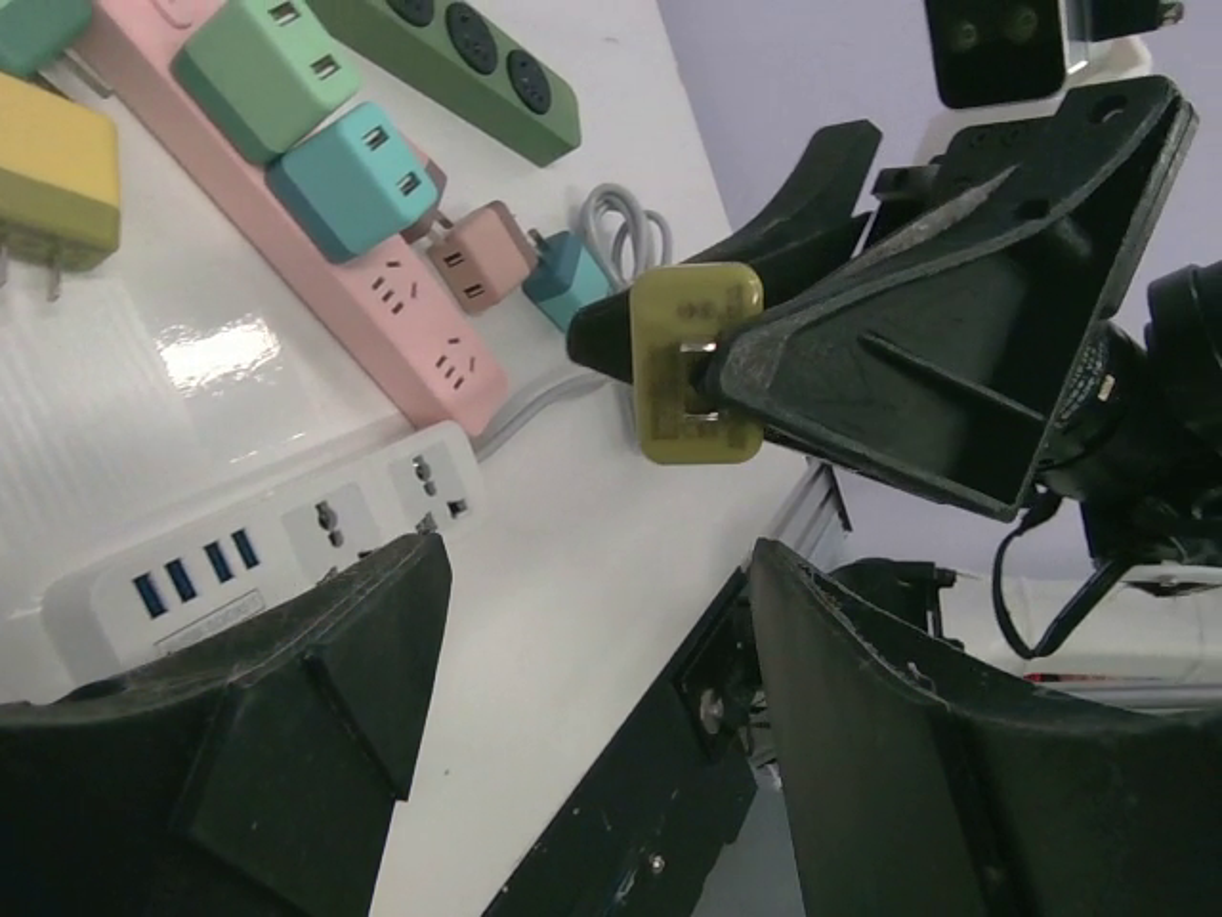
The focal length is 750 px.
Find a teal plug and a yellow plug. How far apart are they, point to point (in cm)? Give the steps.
Teal plug: pixel (354, 186), depth ≈ 25.6 cm
Yellow plug: pixel (62, 218), depth ≈ 21.2 cm
Difference in the image plane ≈ 7.3 cm
Depth difference = 25.6 − 21.2 = 4.4 cm
Straight-line distance = √(difference in the image plane² + depth difference²) = √(7.3² + 4.4²) = 8.5 cm
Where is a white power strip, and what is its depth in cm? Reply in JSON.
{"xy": [121, 612], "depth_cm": 20.3}
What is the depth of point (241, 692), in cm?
7.1
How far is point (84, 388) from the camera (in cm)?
23.3
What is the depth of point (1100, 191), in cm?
16.4
